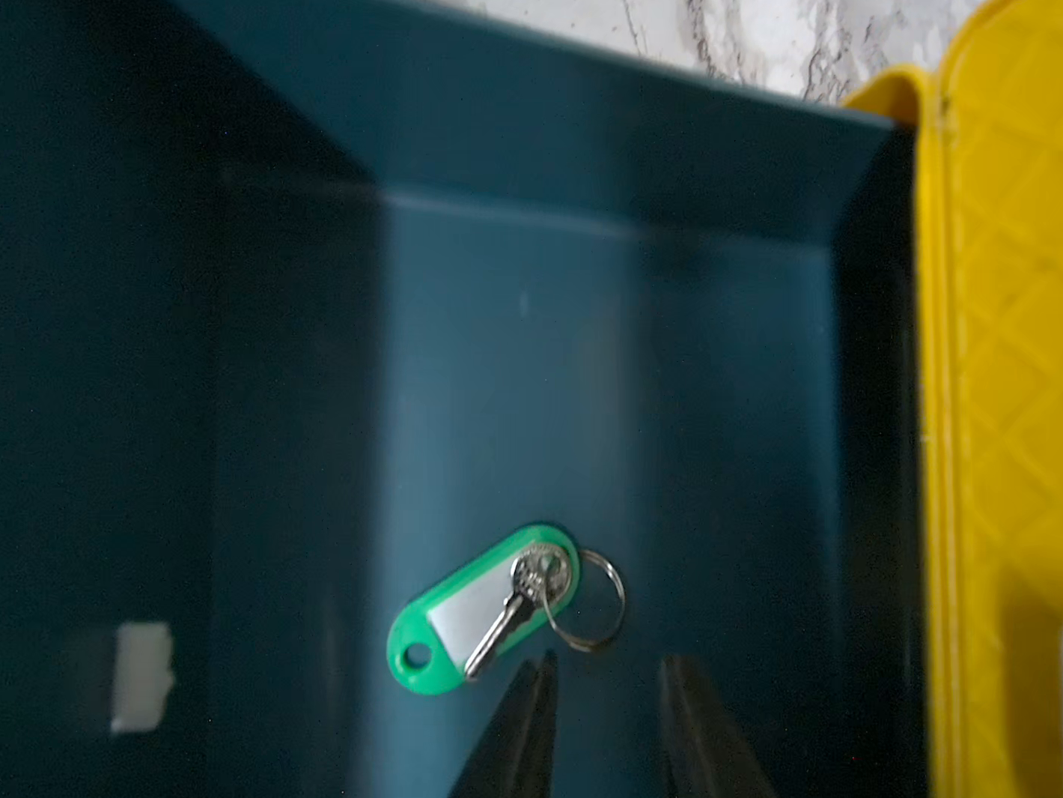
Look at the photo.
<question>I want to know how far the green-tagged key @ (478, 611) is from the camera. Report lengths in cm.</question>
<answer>12 centimeters.</answer>
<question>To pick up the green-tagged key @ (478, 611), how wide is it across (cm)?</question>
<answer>2 centimeters.</answer>
